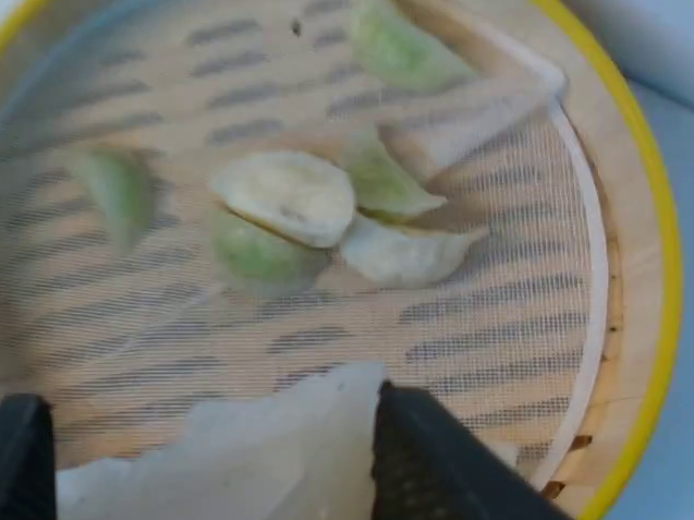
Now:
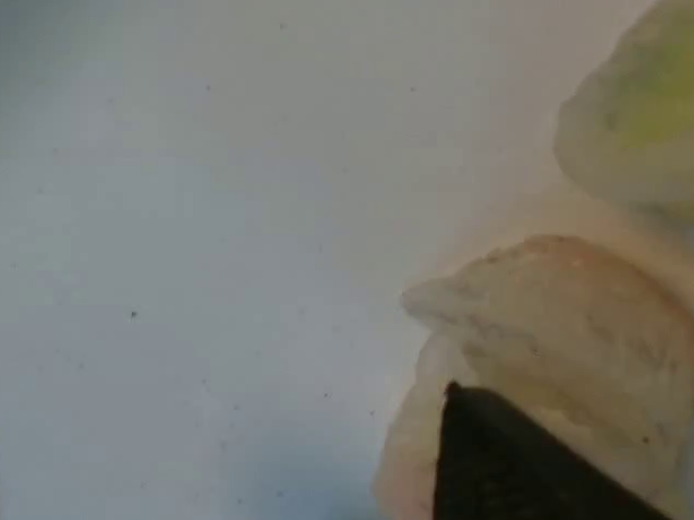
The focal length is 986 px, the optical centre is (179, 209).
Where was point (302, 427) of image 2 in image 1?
out of view
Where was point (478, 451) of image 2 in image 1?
on the gripper
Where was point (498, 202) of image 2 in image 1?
out of view
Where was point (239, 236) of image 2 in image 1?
out of view
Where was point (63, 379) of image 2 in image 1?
out of view
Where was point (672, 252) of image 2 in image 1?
out of view
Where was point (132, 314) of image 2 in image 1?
out of view
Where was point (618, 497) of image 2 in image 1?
on the gripper
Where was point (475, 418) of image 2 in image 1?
on the gripper
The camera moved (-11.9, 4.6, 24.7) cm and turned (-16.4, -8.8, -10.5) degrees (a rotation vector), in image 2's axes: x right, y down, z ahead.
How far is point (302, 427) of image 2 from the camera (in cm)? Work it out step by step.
In image 1: out of view, so can't triangulate
Depth by eye ≈ 17.3 cm
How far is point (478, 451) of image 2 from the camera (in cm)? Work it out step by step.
In image 1: it moves with the camera, so can't triangulate
Depth by eye ≈ 10.2 cm
